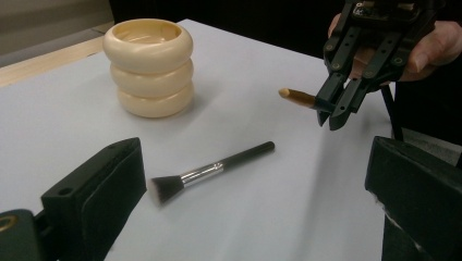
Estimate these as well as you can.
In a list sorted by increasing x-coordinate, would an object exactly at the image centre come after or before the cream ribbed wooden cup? after
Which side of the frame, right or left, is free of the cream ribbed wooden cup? right
